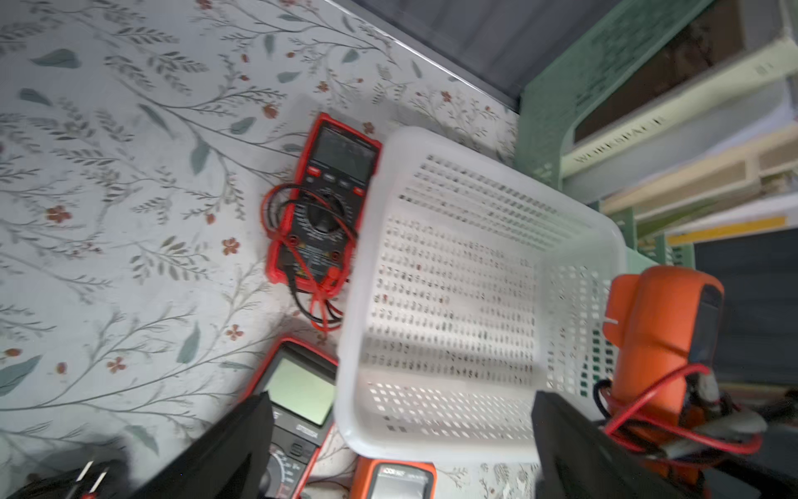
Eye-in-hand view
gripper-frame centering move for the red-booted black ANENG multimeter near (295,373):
3.7 in left, 4.8 in down
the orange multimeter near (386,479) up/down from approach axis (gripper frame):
8.6 in down
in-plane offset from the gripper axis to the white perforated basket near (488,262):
5.1 in right, 4.3 in down
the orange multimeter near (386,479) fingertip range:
9.2 in
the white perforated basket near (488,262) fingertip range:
13.2 in
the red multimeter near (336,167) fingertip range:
9.5 in
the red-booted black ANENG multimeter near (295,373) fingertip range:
7.7 in
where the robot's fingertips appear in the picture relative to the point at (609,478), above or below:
above
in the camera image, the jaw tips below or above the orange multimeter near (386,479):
above
